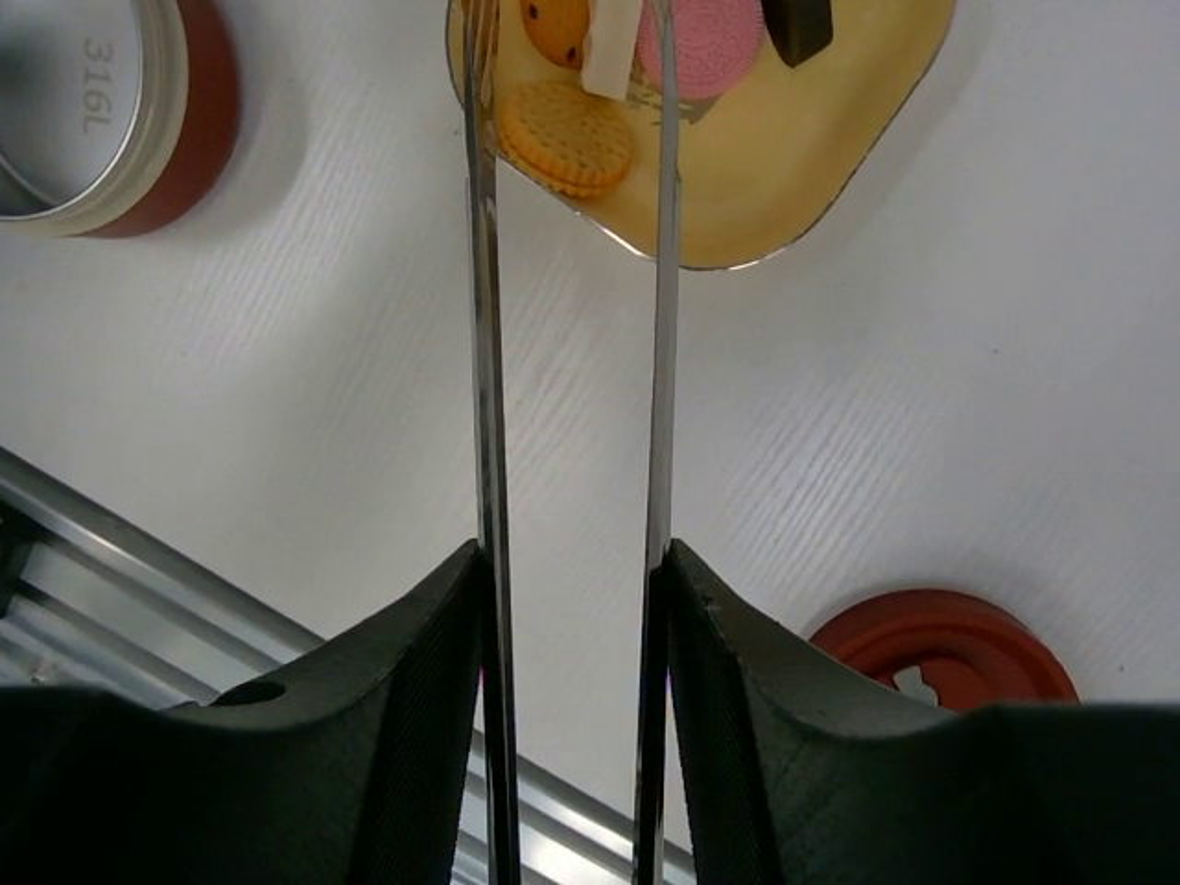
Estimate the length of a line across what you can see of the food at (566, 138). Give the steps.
Actual size ≈ 4.5 cm
Edge pixels: (503, 111), (629, 166)
Apparent size = √((629 − 503)² + (166 − 111)²) = 137 px
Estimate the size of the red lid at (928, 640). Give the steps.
Actual size ≈ 9.3 cm
Edge pixels: (846, 610), (1076, 695)
Apparent size = √((1076 − 846)² + (695 − 610)²) = 245 px
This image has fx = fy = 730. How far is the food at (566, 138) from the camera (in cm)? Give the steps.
Depth = focal length × actual size ÷ apparent size = 730 × 4.5 ÷ 137 = 24.0 cm
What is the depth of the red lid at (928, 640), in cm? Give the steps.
Depth = focal length × actual size ÷ apparent size = 730 × 9.3 ÷ 245 = 27.7 cm
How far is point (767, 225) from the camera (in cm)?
24.7
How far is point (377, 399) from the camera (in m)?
0.297
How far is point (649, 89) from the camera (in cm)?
25.8
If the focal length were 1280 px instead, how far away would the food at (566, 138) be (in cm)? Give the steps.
Depth = focal length × actual size ÷ apparent size = 1280 × 4.5 ÷ 137 = 42.0 cm
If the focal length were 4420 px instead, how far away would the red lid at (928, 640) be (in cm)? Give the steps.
Depth = focal length × actual size ÷ apparent size = 4420 × 9.3 ÷ 245 = 167.8 cm
